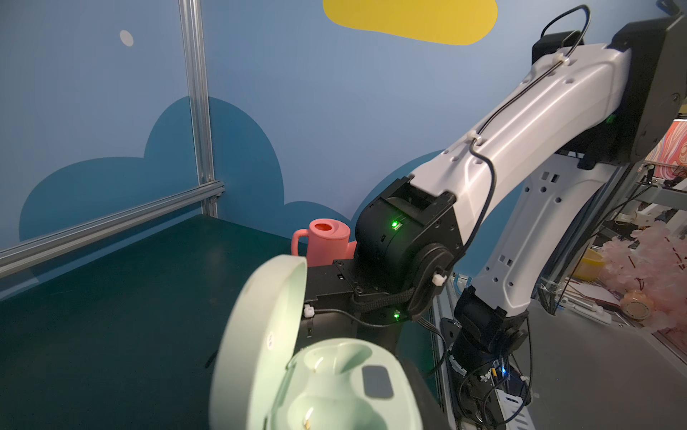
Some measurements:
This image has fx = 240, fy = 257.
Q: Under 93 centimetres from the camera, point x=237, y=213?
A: yes
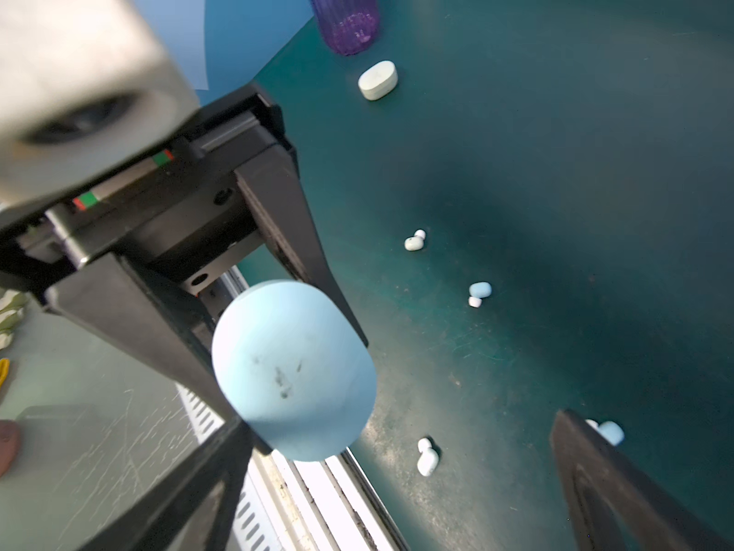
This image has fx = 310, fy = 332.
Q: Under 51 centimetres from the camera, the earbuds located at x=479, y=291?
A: yes
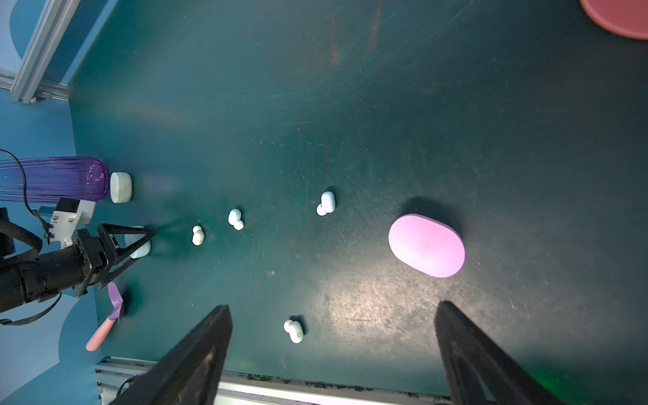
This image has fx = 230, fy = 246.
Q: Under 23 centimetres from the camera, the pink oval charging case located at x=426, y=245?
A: yes
